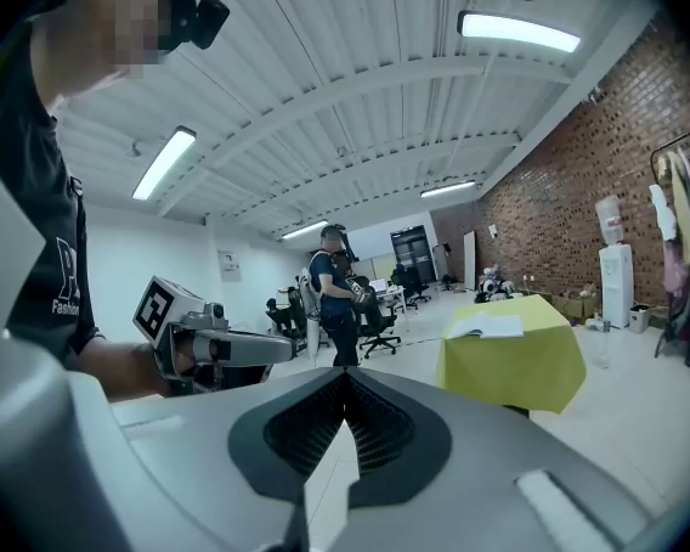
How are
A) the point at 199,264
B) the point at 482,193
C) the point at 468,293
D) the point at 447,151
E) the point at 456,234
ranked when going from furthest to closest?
the point at 456,234, the point at 468,293, the point at 482,193, the point at 199,264, the point at 447,151

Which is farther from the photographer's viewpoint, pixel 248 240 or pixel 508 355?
pixel 248 240

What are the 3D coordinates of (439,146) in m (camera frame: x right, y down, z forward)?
(1.468, -2.045, 2.355)

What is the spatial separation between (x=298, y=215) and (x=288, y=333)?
2687 mm

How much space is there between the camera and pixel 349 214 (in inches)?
180.94

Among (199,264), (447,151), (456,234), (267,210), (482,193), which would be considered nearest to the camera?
(447,151)

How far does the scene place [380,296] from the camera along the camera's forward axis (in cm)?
320.5

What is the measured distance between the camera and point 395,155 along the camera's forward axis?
2.55 m

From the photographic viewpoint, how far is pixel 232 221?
11.243ft

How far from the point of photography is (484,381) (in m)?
0.70

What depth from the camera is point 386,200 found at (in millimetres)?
4324

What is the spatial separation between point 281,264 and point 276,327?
1.77 m

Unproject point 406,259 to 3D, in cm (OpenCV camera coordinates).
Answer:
(188.7, -51.1, 547.1)

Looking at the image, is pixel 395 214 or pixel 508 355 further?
pixel 395 214

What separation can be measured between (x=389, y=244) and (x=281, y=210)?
10.777 feet

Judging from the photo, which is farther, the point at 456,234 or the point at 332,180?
the point at 456,234

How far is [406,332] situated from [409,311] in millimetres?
1411

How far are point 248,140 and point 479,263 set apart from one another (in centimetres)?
608.7

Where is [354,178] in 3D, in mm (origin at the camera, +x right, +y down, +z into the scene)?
(144, -1597, 2795)

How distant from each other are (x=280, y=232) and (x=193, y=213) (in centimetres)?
227.6

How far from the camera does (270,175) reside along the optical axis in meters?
2.51

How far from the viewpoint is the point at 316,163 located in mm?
2494

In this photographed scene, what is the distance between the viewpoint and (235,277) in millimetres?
3225
